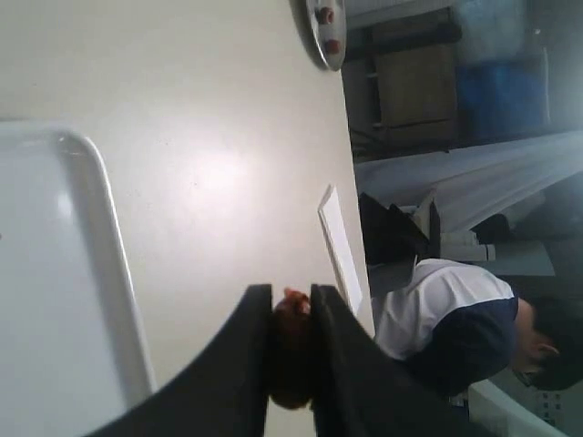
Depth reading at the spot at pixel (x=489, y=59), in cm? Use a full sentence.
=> Along the camera's viewing axis, the spot at pixel (x=489, y=59) is 301.2 cm out.
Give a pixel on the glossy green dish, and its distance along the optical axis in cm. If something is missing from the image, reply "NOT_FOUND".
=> NOT_FOUND
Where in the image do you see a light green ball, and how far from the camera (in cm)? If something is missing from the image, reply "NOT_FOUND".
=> NOT_FOUND
